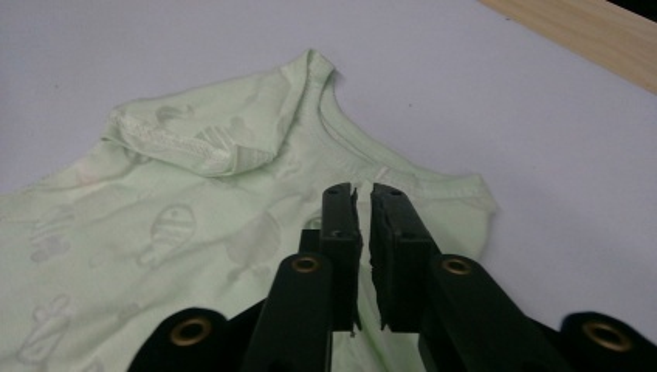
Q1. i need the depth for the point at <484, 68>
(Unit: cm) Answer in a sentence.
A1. In this image, the depth of the point at <484, 68> is roughly 20.5 centimetres.

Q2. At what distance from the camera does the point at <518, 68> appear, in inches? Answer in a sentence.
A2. The camera is separated from the point at <518, 68> by 8.0 inches.

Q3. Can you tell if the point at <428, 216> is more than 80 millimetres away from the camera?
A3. yes

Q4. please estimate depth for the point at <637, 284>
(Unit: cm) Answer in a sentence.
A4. The z-distance from the camera to the point at <637, 284> is 14.2 centimetres.

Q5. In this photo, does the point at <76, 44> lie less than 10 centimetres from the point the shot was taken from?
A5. no

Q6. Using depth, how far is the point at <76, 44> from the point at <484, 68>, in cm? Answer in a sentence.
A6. As the crow flies, the point at <76, 44> to the point at <484, 68> is 28.0 centimetres.

